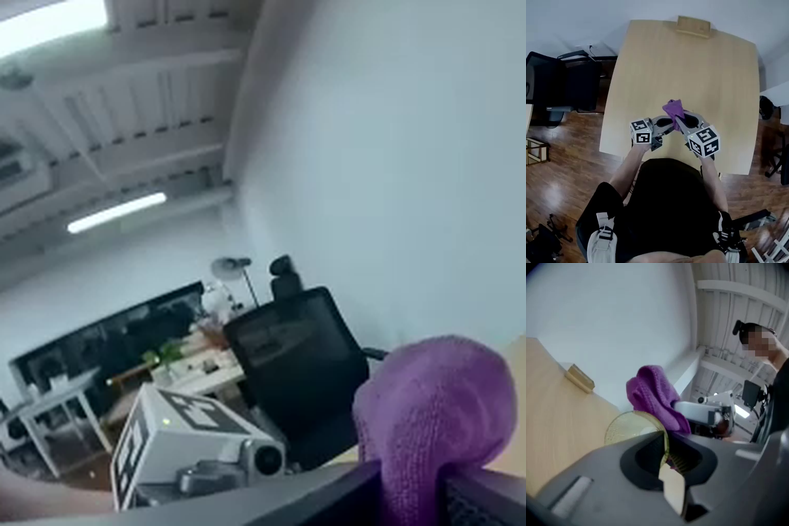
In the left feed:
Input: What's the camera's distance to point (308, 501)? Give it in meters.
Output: 0.072
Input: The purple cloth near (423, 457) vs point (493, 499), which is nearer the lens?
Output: point (493, 499)
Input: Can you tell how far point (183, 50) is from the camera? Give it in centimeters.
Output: 217.8
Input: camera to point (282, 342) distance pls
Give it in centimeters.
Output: 131.1
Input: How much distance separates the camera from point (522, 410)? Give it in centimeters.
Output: 35.7
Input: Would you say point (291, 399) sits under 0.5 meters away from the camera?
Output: nope
